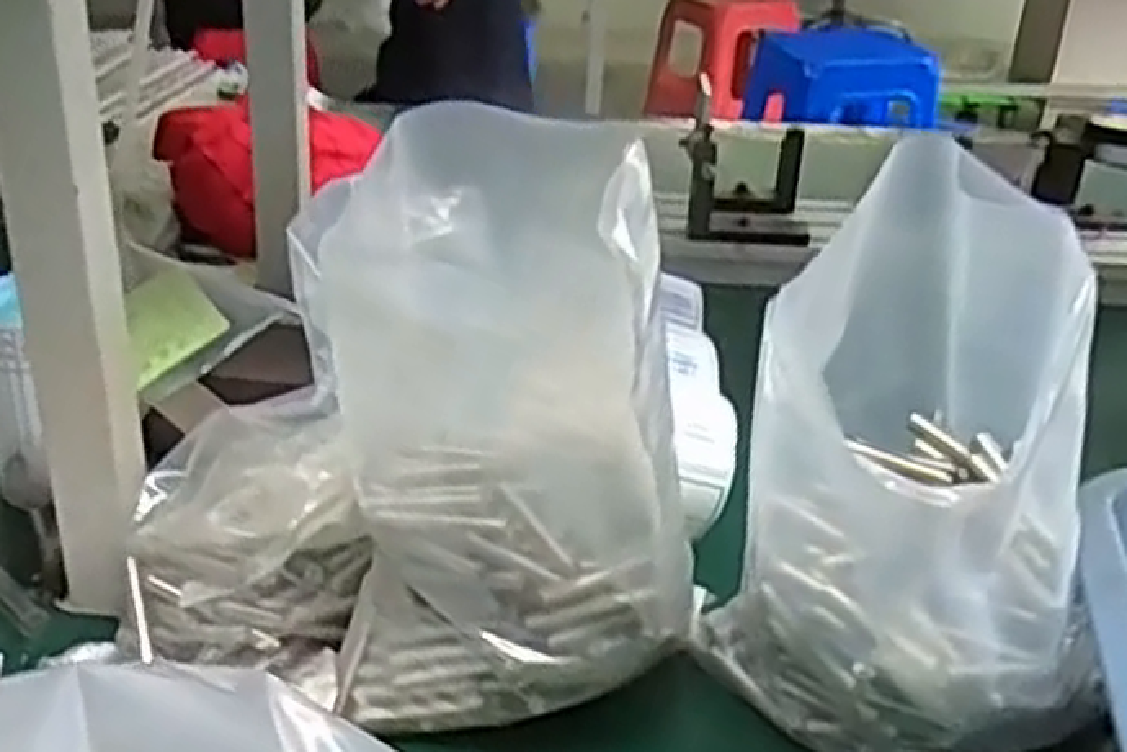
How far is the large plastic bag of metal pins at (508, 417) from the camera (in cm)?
48.7
